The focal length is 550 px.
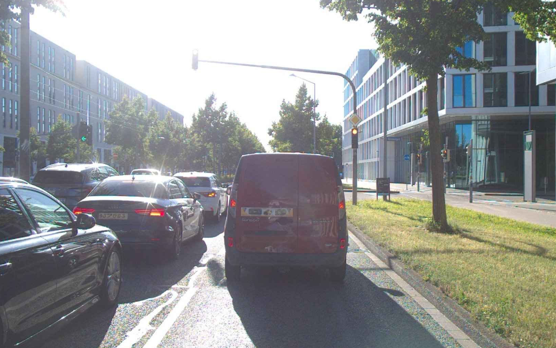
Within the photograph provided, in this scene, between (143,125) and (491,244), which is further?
(143,125)

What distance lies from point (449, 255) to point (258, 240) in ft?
11.9

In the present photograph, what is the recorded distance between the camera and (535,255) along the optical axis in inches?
372

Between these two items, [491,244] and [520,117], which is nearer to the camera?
[491,244]

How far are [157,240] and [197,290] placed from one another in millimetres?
2024

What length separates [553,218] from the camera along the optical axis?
67.5ft

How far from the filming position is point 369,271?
888cm

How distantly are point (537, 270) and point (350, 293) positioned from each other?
295 centimetres

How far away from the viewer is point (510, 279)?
7.24 metres

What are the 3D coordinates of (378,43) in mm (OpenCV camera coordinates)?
(2707, -3333, 14679)

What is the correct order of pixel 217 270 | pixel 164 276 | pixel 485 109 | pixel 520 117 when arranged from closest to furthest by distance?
pixel 164 276 < pixel 217 270 < pixel 485 109 < pixel 520 117

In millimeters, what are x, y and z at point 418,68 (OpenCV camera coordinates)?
(3473, -2500, 13506)

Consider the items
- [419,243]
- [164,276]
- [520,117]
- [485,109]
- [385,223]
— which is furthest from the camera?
[520,117]

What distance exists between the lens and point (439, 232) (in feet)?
42.3

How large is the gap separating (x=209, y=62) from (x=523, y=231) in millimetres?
14394

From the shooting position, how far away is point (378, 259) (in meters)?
10.2

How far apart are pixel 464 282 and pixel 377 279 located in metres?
1.52

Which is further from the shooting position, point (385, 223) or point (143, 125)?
point (143, 125)

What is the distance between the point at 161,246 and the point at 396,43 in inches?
355

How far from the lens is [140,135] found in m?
68.5

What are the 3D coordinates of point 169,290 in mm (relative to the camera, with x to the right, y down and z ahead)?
(-1402, 1431, 7171)

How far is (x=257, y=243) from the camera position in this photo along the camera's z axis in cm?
756

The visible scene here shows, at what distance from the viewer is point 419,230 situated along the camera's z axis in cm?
1336
